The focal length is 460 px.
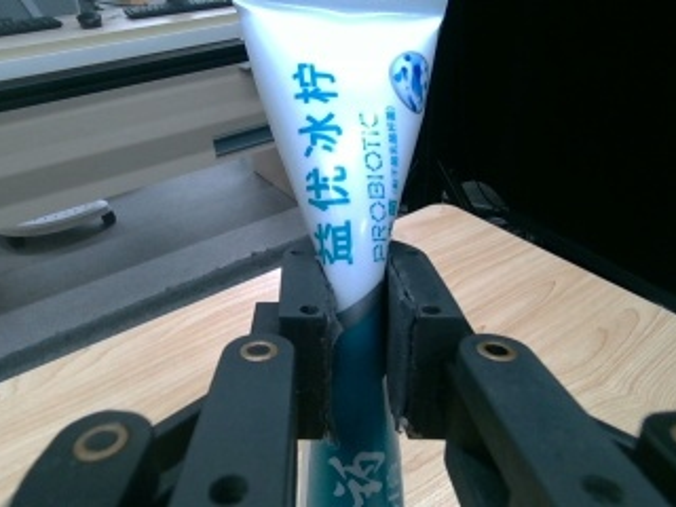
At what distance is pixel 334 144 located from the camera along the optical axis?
0.278 ft

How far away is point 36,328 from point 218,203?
81.0 cm

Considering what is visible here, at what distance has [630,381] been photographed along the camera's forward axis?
1.120 ft

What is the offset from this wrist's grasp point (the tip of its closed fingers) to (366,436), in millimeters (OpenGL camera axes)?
(4, -29, 23)

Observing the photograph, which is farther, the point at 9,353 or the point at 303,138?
the point at 9,353

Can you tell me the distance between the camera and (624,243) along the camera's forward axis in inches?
38.02

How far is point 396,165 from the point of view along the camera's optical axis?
8.8 cm

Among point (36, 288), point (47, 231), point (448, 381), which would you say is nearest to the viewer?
point (448, 381)

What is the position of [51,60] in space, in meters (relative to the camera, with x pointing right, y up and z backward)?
(-0.580, 0.392, -0.882)

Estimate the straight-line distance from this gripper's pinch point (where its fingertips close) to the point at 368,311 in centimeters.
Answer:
2.2

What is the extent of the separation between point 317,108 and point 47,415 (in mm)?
359

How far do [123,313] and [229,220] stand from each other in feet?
1.84

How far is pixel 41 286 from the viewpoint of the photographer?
1.44 meters

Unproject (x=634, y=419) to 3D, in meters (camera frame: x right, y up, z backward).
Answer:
(0.195, -0.110, -0.316)

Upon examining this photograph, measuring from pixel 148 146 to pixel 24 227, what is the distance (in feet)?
2.36

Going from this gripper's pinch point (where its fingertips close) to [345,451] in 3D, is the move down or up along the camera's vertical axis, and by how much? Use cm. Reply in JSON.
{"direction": "down", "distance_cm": 3.1}

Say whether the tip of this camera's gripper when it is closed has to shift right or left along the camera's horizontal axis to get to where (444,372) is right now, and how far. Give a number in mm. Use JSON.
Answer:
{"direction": "right", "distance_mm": 17}

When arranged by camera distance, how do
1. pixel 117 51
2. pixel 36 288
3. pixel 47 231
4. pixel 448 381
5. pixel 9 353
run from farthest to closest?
pixel 47 231 > pixel 36 288 > pixel 9 353 > pixel 117 51 > pixel 448 381

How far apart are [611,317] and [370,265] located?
378mm

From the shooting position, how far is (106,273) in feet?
4.87

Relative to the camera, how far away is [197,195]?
1924 millimetres

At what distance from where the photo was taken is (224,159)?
1.40 meters

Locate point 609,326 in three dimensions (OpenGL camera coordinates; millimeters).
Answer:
(219, -59, -387)

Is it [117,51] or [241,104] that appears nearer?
[117,51]

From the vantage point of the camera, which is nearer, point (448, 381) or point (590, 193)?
point (448, 381)

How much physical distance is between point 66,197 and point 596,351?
4.171 ft

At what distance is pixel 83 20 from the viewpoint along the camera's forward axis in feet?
3.84
